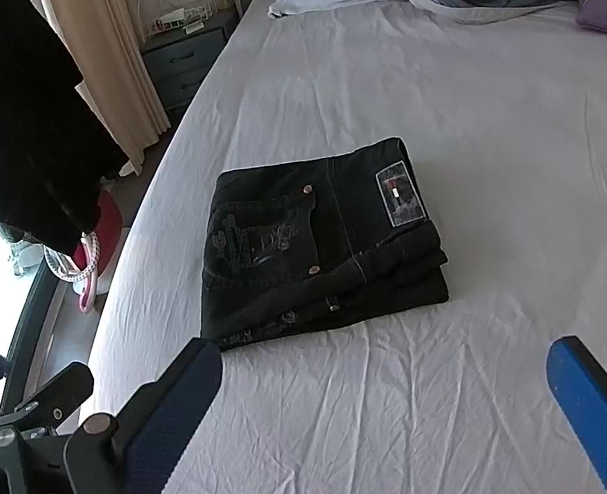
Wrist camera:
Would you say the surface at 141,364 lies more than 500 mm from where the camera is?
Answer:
no
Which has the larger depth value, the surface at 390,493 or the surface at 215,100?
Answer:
The surface at 215,100 is farther.
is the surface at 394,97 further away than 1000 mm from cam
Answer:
no
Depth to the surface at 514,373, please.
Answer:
Roughly 274 mm from the viewpoint.
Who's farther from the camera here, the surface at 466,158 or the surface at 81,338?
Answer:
The surface at 81,338 is deeper.
